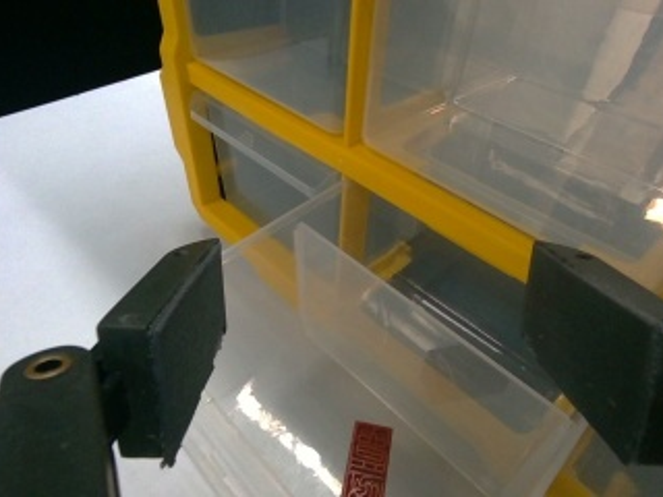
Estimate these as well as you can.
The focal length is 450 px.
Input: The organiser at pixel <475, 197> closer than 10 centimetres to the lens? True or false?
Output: False.
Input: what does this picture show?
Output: a gripper's black fingers in front of a yellow organiser with clear drawers, one of them open, and a small red patterned piece near the bottom.
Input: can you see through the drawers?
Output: yes, they're see-through plastic
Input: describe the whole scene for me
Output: a yellow-framed organiser with clear plastic drawers stands on a pale surface, and one of its lower drawers is pulled open. a small dark red piece with a carved-looking pattern is at the bottom of the view, by the open drawer. two black gripper fingers reach in from the left and right, and the top left corner is dark.
